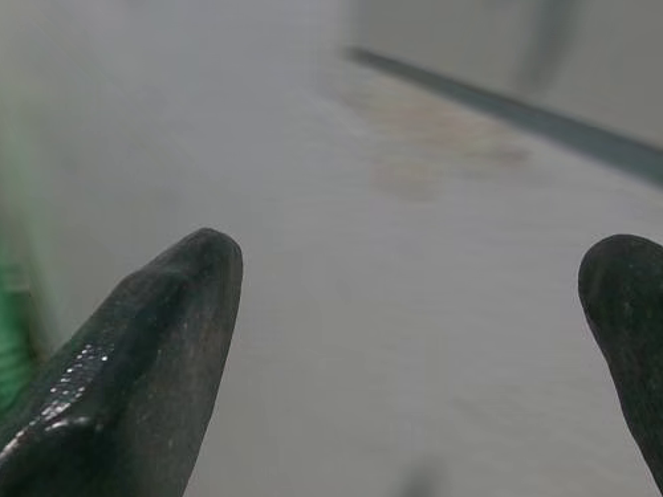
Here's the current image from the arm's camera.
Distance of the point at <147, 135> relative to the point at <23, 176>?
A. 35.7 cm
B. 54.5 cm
B
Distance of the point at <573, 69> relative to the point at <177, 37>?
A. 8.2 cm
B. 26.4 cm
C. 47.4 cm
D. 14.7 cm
B
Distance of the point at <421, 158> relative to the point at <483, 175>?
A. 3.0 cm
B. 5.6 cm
A
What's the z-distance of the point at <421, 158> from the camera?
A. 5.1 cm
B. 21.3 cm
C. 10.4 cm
B
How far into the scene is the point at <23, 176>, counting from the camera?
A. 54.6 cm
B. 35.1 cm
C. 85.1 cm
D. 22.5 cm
C
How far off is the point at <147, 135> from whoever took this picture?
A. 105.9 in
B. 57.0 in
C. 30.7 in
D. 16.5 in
D
